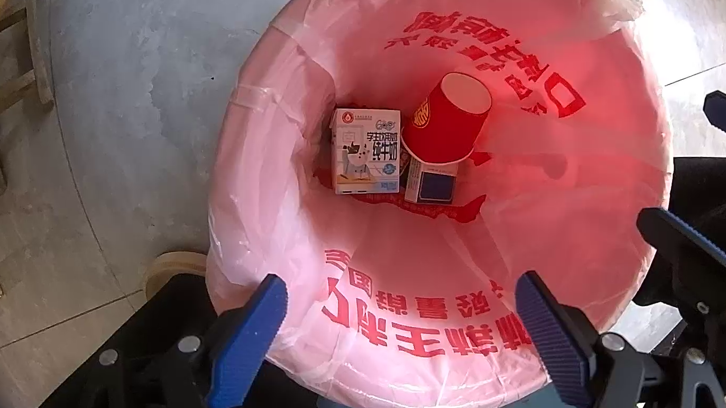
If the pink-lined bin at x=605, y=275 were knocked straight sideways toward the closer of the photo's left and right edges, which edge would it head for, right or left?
right

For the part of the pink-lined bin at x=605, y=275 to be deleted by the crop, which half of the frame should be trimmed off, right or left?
right

